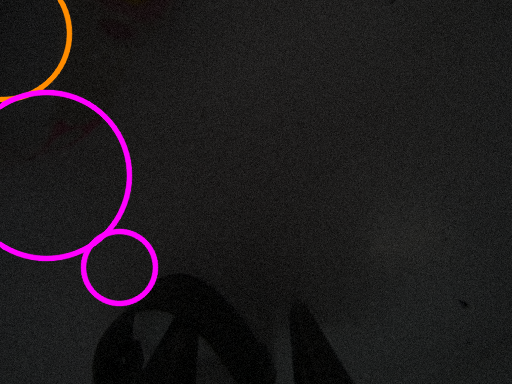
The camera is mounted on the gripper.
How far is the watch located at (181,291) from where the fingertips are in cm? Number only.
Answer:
2.8
